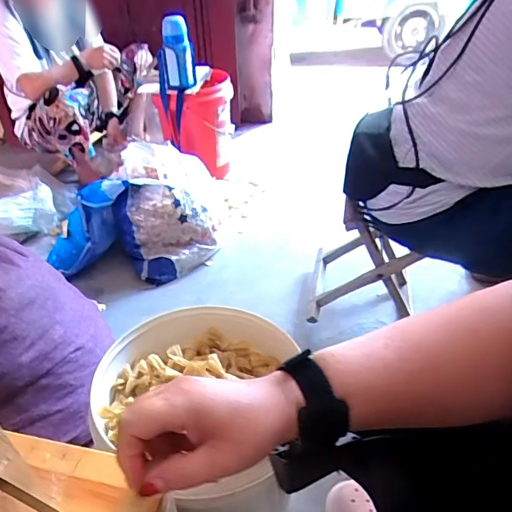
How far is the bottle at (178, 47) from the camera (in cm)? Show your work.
Edges: (173, 13), (182, 91)
Real span ≈ 25.8 cm
Span in pixels = √((182 - 173)² + (91 - 13)²) = 79 px
Focal length ≈ 450 px
Distance = focal length × real span / span in pixels = 450 × 25.8 / 79 = 147.0 cm
